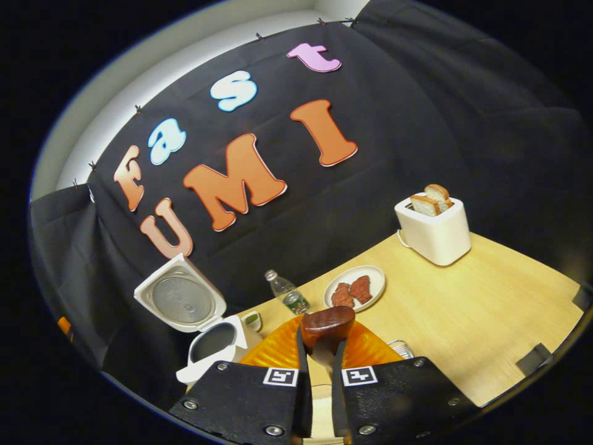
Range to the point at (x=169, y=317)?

I'd estimate 46.6 centimeters.

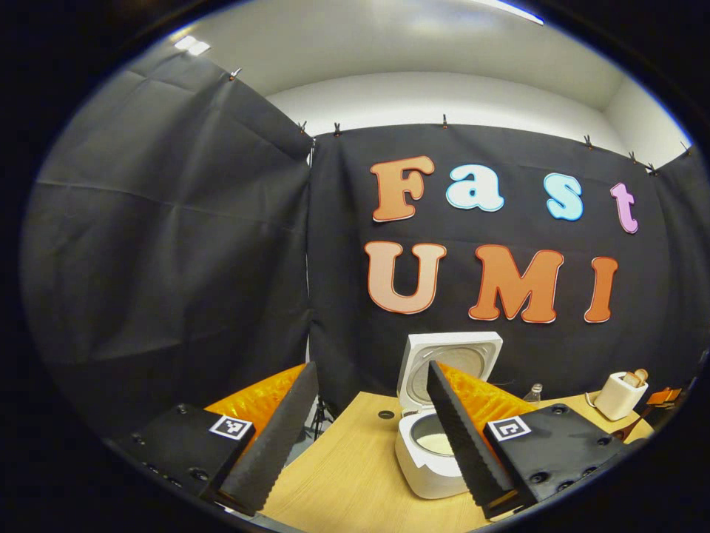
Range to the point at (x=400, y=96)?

I'd estimate 98.5 centimeters.

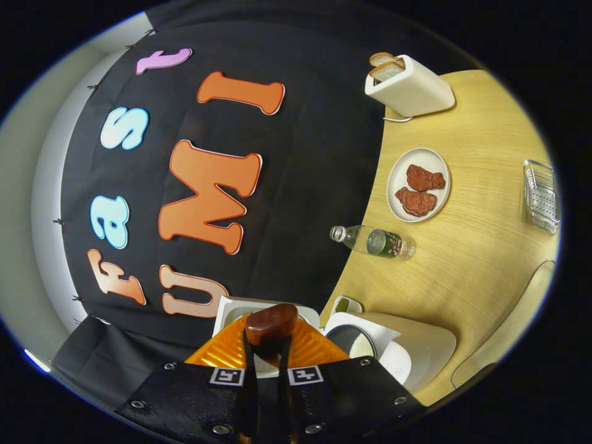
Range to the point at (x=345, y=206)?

I'd estimate 70.6 centimeters.

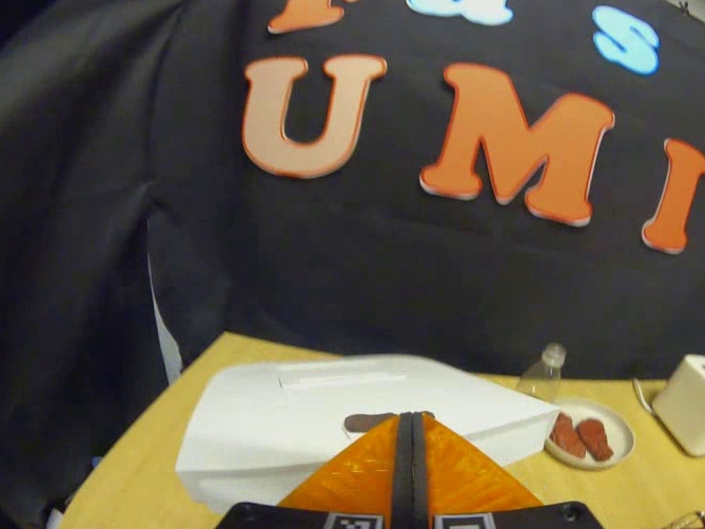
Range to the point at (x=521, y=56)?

I'd estimate 46.1 centimeters.

